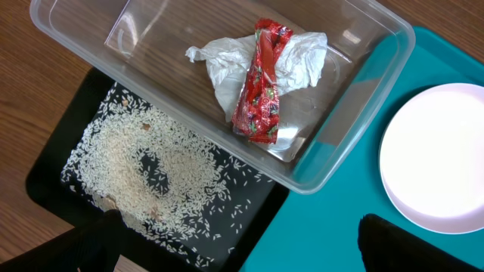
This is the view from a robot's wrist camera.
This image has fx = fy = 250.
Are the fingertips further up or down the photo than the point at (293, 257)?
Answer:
up
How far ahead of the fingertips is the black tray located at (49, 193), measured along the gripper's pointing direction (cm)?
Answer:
17.3
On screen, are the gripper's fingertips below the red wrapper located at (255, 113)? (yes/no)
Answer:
yes
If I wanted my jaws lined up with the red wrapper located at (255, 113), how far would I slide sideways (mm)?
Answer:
14 to the right
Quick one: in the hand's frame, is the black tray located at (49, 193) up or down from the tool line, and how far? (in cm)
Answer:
12.7 down
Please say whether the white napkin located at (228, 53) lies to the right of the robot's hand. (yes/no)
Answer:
no
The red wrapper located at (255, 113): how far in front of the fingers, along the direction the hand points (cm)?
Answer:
18.1
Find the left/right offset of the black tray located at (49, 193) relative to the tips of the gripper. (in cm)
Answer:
24.4 to the left
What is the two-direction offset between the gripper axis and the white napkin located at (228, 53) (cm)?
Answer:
1.6 to the left, 3.8 up
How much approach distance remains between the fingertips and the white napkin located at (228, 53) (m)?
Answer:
0.201
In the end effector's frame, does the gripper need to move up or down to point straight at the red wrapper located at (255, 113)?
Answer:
down
